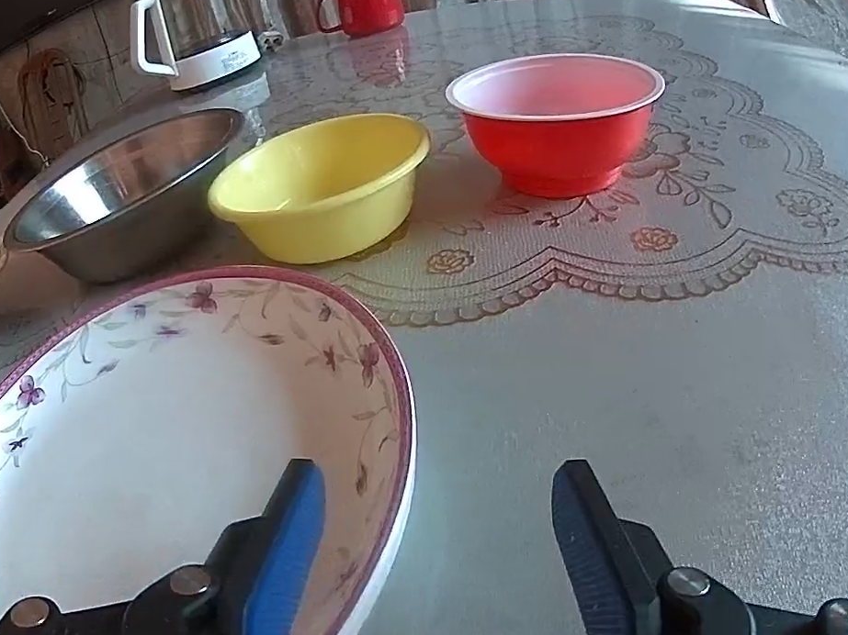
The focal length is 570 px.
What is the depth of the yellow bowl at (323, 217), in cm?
25.7
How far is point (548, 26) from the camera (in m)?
0.593
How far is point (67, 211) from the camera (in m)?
0.335
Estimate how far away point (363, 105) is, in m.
0.460
